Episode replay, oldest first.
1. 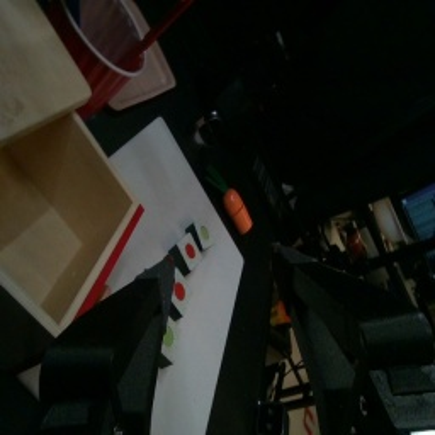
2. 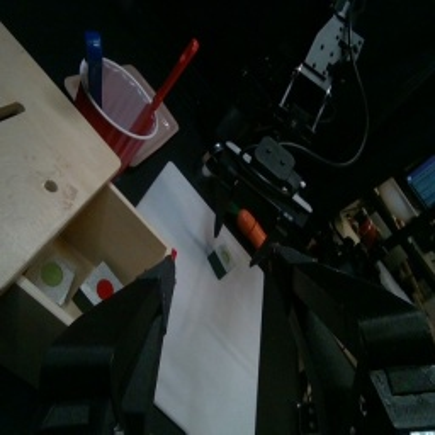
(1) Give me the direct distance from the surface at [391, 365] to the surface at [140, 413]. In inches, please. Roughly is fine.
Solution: 3 inches
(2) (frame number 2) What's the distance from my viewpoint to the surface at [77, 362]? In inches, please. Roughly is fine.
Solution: 3 inches
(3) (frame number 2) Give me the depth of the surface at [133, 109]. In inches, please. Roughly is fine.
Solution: 16 inches
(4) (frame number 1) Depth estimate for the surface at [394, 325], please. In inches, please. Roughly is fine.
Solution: 3 inches
